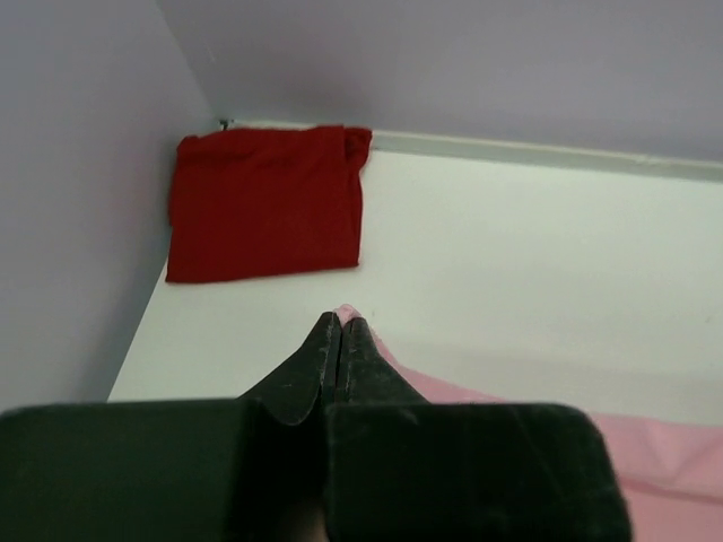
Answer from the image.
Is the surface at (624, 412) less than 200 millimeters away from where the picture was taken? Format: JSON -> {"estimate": false}
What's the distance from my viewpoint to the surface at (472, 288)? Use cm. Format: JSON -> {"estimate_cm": 51.3}
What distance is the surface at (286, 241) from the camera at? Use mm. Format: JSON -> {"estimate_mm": 539}
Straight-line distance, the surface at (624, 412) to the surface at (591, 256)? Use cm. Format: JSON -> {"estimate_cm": 17.8}
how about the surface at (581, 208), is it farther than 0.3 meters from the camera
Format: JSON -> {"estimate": true}
